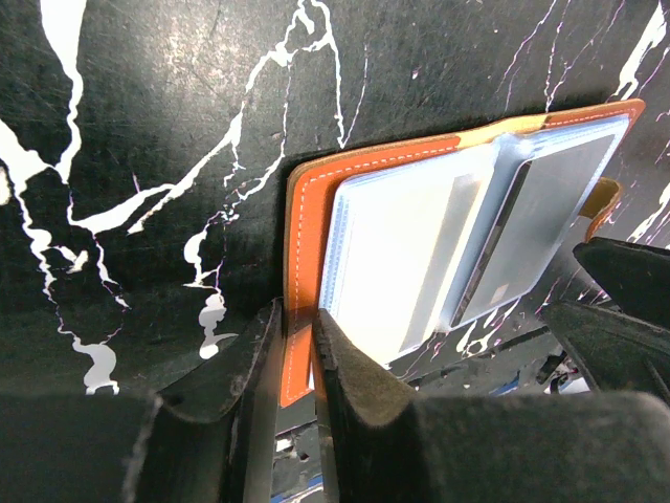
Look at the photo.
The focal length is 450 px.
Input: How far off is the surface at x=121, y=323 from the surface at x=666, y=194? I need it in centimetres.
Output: 33.3 centimetres.
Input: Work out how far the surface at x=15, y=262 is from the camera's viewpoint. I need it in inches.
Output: 3.5 inches.
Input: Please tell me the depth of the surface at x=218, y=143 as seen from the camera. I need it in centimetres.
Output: 10.0 centimetres.
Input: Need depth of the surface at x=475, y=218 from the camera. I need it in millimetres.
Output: 161 millimetres.
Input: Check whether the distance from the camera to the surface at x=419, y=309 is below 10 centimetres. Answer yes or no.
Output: No.
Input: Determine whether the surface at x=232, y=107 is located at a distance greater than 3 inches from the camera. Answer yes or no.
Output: Yes.
